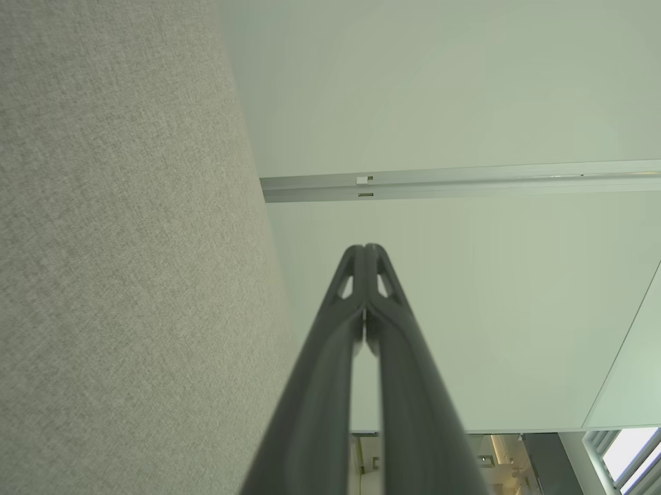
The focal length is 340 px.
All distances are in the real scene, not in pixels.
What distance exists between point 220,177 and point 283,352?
0.928 ft

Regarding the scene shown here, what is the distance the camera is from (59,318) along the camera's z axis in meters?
0.161

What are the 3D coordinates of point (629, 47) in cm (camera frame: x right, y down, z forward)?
(53.1, -35.7, 51.9)

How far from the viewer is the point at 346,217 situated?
79.6 centimetres

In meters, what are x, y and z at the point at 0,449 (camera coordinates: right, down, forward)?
(-0.132, 0.082, 0.137)

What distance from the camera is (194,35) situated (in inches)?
10.74

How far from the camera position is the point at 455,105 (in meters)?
0.615

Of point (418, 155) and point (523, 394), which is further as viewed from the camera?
point (523, 394)

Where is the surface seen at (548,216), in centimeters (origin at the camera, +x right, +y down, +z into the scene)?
(49.9, -7.1, 72.0)

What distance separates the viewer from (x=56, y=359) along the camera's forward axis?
16.0 centimetres

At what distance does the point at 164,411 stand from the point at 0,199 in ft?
0.526

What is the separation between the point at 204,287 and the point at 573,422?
53.29 inches

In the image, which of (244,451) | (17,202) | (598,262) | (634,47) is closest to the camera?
(17,202)

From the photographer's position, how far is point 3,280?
0.138 metres

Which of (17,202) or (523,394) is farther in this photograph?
(523,394)

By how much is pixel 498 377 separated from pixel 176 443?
1.040 m

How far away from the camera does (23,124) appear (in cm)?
14.3

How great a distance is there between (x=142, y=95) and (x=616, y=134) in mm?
801

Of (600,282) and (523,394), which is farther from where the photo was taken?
(523,394)

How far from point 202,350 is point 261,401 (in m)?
0.151

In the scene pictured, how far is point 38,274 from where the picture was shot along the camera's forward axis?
15.2 centimetres

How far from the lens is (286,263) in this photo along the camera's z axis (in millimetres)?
889

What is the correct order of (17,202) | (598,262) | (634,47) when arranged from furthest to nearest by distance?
(598,262) > (634,47) > (17,202)
